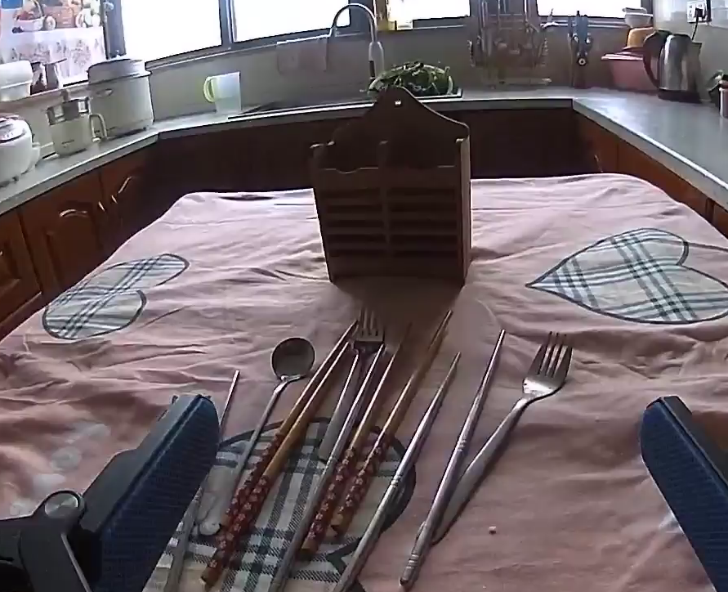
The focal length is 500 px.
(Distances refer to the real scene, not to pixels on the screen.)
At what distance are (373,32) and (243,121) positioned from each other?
2.299 ft

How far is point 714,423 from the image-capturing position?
26.9 cm

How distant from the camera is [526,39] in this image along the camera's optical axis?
1.635m

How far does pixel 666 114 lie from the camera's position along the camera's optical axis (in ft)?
3.561

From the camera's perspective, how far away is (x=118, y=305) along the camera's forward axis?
0.507 metres

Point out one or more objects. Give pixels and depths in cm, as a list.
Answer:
- chopsticks (385,372): 38.1 cm
- pink tablecloth (621,509): 23.2 cm

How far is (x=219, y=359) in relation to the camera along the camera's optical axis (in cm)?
41.4

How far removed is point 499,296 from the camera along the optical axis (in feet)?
1.573

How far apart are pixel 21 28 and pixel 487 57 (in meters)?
1.966

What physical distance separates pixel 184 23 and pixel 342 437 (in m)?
2.496

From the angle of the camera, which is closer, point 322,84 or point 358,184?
point 358,184

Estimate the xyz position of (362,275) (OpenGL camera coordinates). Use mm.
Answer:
(-2, 20, -511)

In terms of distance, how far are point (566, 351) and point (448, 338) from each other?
0.101 m

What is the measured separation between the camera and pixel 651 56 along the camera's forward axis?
1374mm

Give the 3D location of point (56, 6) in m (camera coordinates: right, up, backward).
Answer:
(-1.479, 1.260, -1.720)

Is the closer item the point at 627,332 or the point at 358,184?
the point at 627,332

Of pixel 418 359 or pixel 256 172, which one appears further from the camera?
pixel 256 172

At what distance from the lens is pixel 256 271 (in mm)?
584
